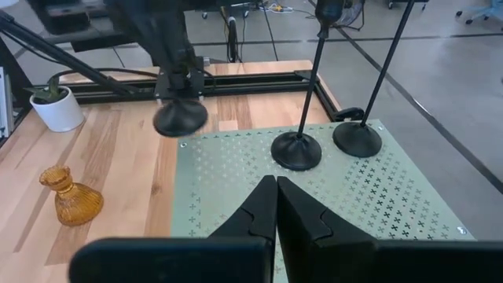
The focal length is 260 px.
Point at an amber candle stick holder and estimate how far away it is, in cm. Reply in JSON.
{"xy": [77, 200], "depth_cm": 40.4}
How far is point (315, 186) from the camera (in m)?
0.311
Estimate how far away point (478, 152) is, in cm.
180.7
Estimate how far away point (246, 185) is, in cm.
31.0
